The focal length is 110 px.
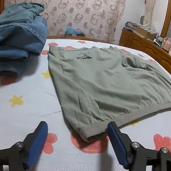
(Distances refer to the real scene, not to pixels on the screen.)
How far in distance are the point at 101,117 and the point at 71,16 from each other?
2058 mm

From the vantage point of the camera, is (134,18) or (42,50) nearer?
(42,50)

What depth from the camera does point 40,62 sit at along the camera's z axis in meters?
0.236

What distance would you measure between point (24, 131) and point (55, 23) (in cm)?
206.5

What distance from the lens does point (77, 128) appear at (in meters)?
0.117

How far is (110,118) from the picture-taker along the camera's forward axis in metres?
0.138

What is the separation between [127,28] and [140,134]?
90.81 inches

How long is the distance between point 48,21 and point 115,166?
83.91 inches

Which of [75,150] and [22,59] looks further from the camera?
[22,59]

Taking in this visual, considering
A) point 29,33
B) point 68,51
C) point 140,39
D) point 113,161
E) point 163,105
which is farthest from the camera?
point 140,39

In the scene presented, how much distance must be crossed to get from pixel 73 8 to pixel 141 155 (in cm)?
213.9

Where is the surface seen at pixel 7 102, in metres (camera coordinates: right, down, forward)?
(-0.116, 0.022, 0.132)

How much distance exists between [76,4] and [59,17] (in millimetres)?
392

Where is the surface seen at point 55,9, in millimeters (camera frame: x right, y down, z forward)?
(-491, -1379, 1555)

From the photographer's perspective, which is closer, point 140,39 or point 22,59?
point 22,59

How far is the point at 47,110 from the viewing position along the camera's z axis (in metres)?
0.138

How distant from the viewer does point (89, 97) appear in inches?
6.08

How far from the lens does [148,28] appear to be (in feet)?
5.238

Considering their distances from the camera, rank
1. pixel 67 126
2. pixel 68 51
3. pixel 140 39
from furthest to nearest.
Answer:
pixel 140 39 > pixel 68 51 > pixel 67 126

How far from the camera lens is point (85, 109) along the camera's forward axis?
0.451 feet

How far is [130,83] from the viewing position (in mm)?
214

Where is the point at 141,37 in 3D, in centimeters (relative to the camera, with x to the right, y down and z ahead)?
(96.6, -83.8, 156.4)

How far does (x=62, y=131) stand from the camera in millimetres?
119
